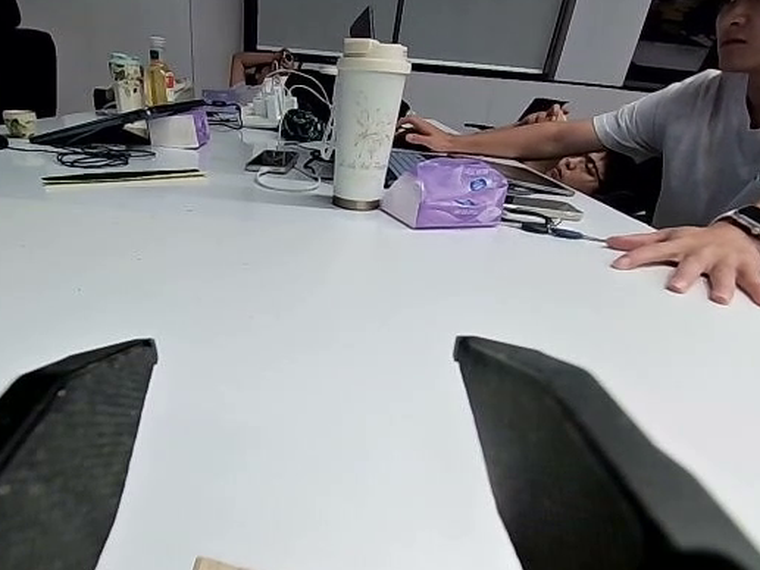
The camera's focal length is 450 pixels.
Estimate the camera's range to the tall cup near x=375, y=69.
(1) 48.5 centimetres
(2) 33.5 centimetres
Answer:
1
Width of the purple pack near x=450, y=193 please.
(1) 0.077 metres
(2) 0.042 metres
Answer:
1
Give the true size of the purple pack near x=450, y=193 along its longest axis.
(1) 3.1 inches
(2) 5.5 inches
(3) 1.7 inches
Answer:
2
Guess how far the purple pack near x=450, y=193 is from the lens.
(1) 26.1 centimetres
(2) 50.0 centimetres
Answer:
2
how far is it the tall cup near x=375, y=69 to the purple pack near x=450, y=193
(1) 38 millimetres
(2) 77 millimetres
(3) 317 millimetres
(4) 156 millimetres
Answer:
4
